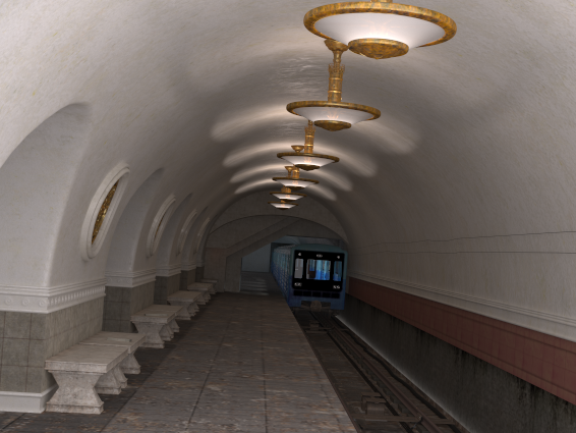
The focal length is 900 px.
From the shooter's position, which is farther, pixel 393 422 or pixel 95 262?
pixel 393 422

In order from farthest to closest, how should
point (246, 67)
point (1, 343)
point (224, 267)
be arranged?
1. point (224, 267)
2. point (246, 67)
3. point (1, 343)

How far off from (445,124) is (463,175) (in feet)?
4.91

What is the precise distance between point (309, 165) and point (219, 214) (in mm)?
18335

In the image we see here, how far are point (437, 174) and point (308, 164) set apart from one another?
81.9 inches

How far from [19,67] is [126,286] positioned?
373 inches

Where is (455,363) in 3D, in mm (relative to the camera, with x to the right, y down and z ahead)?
(3001, 2627, 15994)

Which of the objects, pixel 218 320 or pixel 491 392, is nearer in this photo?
pixel 491 392

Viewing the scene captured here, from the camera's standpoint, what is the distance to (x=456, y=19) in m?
7.94

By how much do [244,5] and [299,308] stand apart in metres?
28.0

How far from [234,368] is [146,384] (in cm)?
224

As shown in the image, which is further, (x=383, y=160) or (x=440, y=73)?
(x=383, y=160)

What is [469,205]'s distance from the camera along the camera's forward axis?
13.7 meters

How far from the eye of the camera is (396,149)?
15.3 metres

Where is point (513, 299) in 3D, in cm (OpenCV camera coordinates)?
(311, 114, 1228)

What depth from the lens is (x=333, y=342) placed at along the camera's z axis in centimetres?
2949

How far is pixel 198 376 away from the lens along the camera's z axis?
39.6ft

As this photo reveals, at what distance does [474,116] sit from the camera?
413 inches

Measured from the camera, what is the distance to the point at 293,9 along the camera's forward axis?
8.30 metres

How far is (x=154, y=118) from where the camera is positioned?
10.3m

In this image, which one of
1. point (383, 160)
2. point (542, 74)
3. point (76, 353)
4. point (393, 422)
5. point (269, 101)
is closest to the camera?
point (542, 74)

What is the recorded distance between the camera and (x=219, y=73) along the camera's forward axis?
10176 mm

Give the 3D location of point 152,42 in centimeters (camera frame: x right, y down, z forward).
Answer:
(-112, -143, 756)
